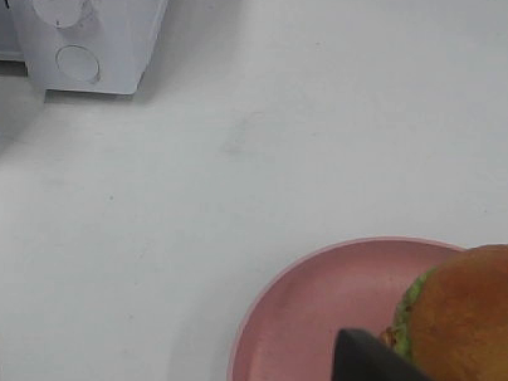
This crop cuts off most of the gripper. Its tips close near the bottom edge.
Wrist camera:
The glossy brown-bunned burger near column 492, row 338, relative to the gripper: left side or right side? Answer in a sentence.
The side of the gripper that the glossy brown-bunned burger near column 492, row 338 is on is the right.
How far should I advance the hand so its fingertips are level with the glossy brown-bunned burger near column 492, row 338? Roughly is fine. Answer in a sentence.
The fingertips would draw level with the glossy brown-bunned burger near column 492, row 338 after a forward move of 5 in.
